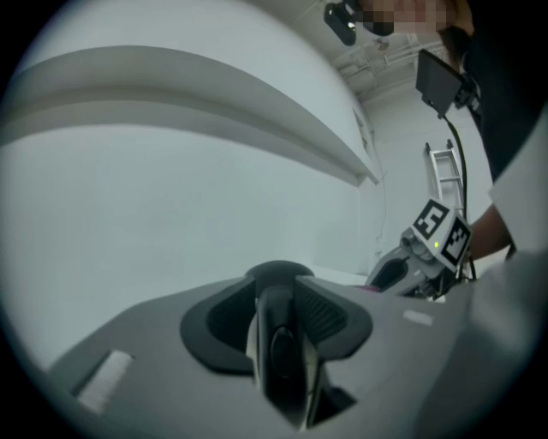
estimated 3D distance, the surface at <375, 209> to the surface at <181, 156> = 185.2cm.
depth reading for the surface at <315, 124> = 46.5cm.
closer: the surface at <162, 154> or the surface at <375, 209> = The surface at <162, 154>.
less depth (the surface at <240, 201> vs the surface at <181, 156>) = The surface at <181, 156>.
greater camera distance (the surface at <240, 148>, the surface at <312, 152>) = The surface at <312, 152>.
